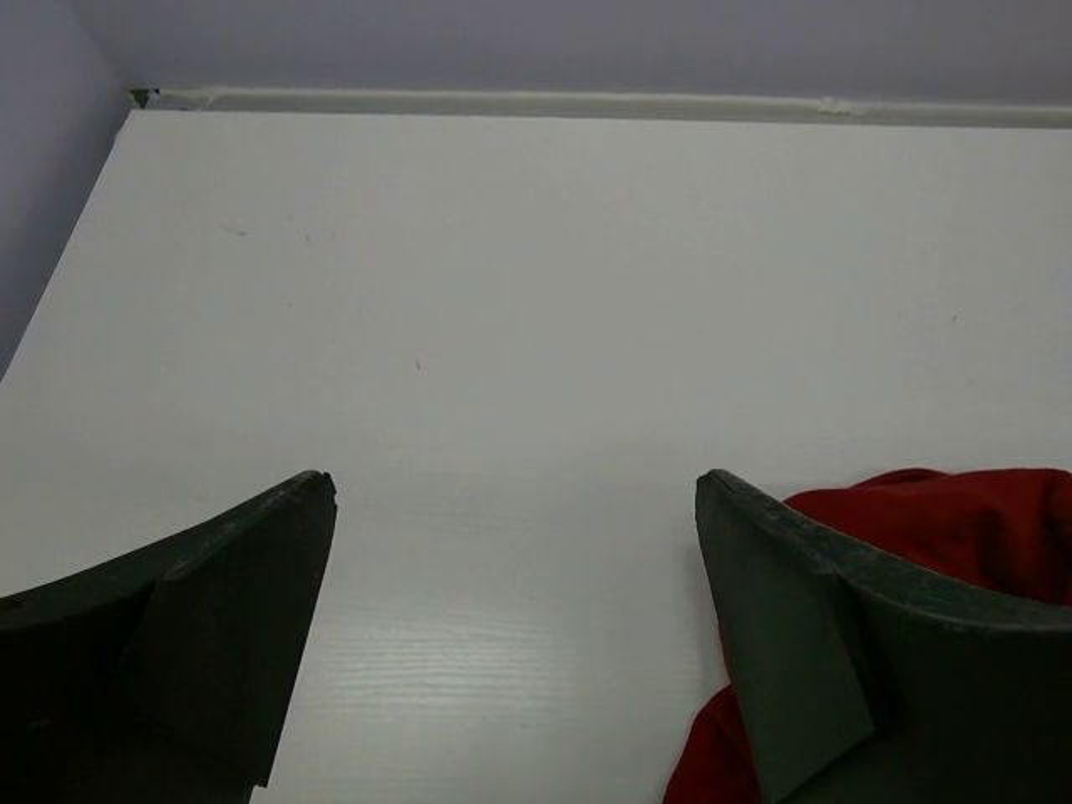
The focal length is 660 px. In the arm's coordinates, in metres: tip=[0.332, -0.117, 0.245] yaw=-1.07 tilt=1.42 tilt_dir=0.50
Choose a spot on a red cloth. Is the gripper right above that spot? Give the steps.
Red cloth: at (984, 528)
Spot straight below the gripper: (530, 662)
Offset right in the image ≈ 0.218 m
Offset up in the image ≈ 0.046 m
Image right, in the arm's axes = (cos(yaw), sin(yaw)) = (cos(-1.07), sin(-1.07)) = (0.480, -0.877)
Image up, in the arm's axes = (-sin(yaw), cos(yaw)) = (0.877, 0.480)
Move = offset right × image right + offset up × image up = 0.218 × (0.480, -0.877) + 0.046 × (0.877, 0.480) = (0.145, -0.169) m
Target = tip + move = (0.332, -0.117) + (0.145, -0.169) = (0.477, -0.286) m
Distance to move = √(0.145² + (-0.169)²) = 0.223 m
Lined up (within 0.02 m)? 0.223 ≥ 0.02, so no
